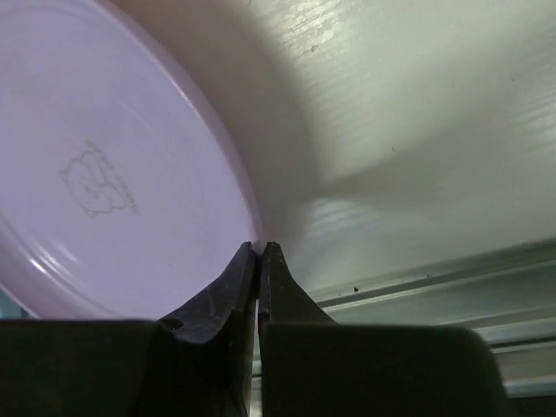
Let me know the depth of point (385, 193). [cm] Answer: Looks like 15.4 centimeters.
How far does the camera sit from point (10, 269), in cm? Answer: It's 22.4 centimeters away.
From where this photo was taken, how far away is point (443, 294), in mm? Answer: That's 170 millimeters.
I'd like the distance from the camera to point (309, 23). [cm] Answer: It's 13.4 centimeters away.
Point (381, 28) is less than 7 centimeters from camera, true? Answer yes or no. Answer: no
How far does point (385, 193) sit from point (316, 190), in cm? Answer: My estimate is 2.8 centimeters.
